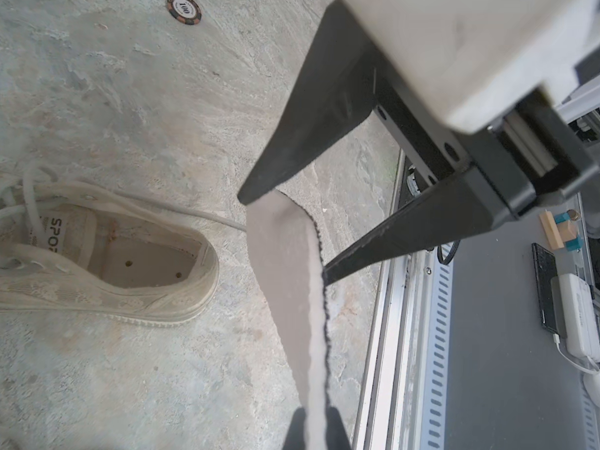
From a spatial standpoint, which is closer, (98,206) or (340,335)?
(98,206)

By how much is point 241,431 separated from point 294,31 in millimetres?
490

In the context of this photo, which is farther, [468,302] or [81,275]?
[468,302]

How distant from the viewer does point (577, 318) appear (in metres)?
0.57

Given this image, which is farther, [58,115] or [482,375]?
[482,375]

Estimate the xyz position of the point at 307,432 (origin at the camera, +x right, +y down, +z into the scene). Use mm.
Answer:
(2, 46, 78)

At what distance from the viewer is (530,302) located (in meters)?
0.57

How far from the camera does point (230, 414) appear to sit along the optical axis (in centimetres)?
29.3

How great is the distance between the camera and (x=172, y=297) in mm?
238

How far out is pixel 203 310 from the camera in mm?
305

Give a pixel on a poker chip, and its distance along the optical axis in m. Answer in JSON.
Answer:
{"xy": [184, 9], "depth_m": 0.412}

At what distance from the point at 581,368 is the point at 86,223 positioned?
0.72 meters

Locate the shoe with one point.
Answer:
[61,246]

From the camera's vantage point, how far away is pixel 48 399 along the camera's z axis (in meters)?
0.24

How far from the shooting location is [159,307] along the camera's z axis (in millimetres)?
239

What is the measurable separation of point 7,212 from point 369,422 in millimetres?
357

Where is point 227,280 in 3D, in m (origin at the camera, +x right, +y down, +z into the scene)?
(-0.071, 0.051, 0.330)

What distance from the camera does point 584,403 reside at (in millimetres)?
553

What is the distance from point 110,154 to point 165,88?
0.316ft

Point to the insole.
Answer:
(297,287)
